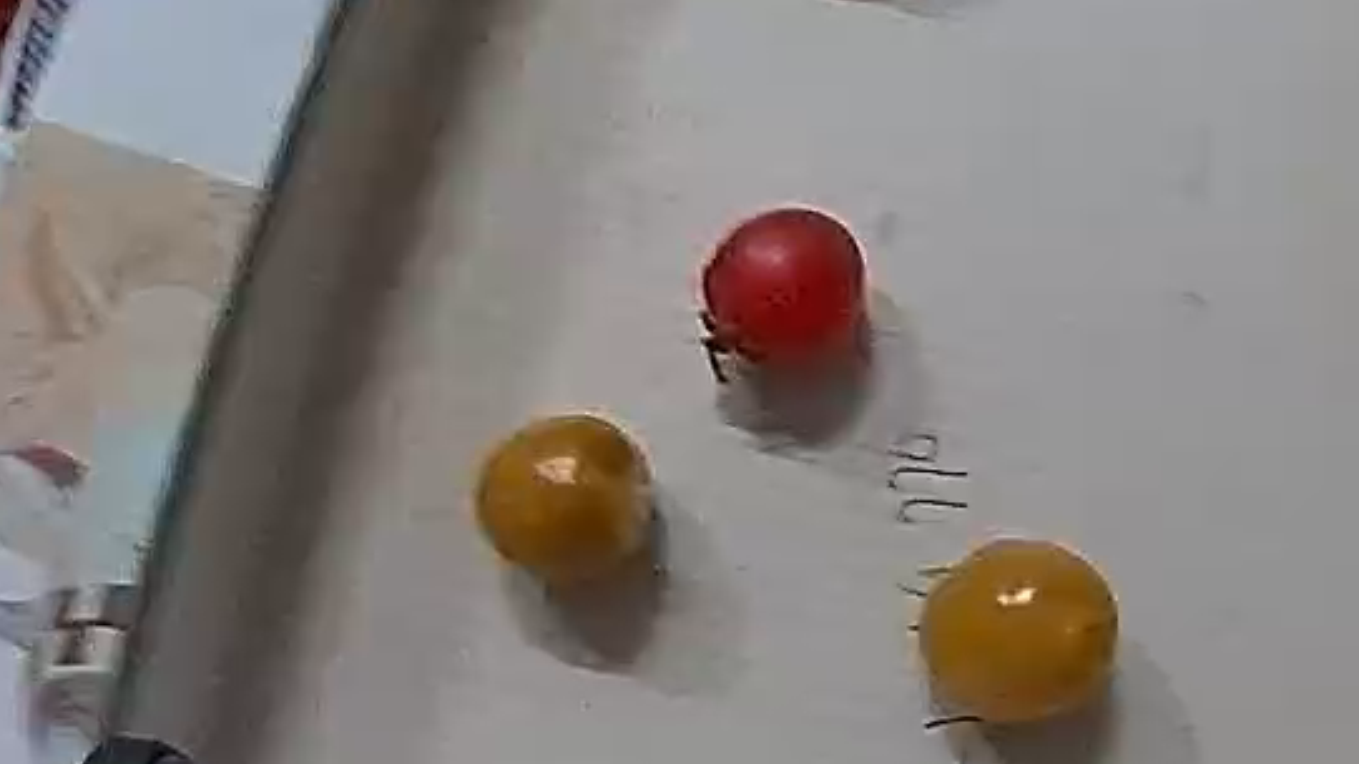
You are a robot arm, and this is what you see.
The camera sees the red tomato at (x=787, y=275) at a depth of 8 inches.
